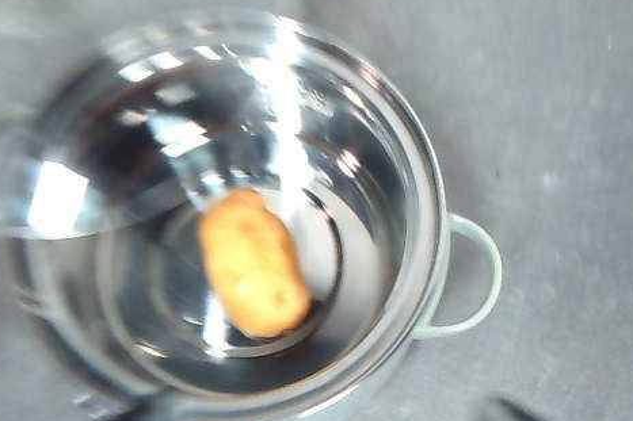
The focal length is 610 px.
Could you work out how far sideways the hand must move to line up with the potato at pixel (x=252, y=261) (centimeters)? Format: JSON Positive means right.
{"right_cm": -5}
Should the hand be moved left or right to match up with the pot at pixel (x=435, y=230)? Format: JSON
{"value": "right"}
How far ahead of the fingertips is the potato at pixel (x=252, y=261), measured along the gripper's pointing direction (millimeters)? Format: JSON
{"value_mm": 213}
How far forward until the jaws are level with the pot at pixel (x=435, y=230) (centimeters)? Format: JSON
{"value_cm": 20}
